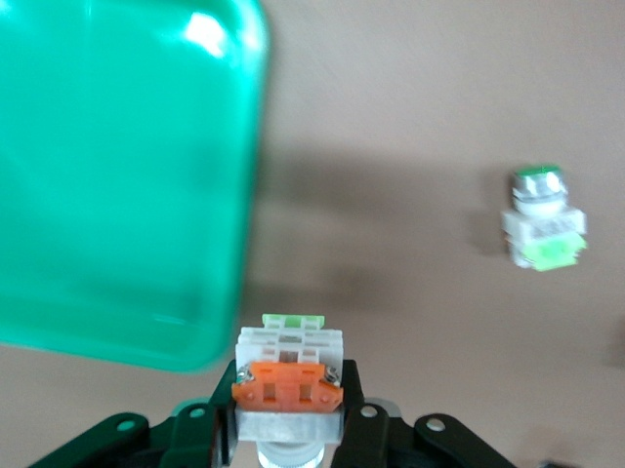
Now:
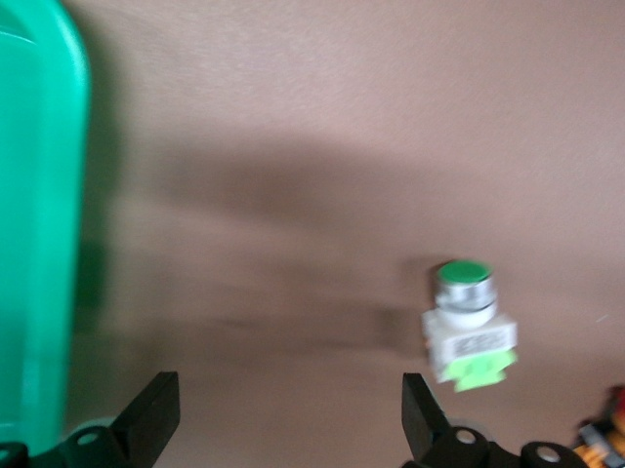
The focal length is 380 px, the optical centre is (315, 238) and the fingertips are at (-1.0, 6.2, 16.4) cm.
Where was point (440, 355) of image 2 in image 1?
[519, 240]
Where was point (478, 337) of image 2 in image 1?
[550, 224]
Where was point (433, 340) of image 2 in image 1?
[511, 233]
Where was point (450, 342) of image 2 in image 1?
[527, 227]
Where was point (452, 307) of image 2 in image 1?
[526, 197]
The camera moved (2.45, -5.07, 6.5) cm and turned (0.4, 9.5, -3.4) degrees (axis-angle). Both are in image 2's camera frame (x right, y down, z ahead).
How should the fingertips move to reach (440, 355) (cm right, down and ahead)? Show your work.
In image 1: (519, 240)
Lens distortion: small
Without the rotation = (519, 240) rotated by (-0.4, -9.5, 3.4) degrees = (443, 252)
Disparity in y = 252 − 355 = -103 px
Pixels from centre = 252 − 238 = 14 px
Depth = (focal length × move down − pixels from centre × move ahead) / disparity = (380 × (-5.07) − 14 × 6.5) / (-103) = (-1926.6 − 91) / (-103) = -2017.6 / (-103) = 19.6 cm
Right of the camera = (x − centre x) × depth / focal length = (440 − 315) × 19.6 / 380 = 6.4 cm
Down from the camera = (y − centre y) × depth / focal length = (355 − 238) × 19.6 / 380 = 6.0 cm
Offset = (right, down, depth) − fingertips = (6.4, 6.0, 19.6) − (-1.0, 6.2, 16.4) = (7.4, -0.2, 3.2) cm
Between the fingers? no
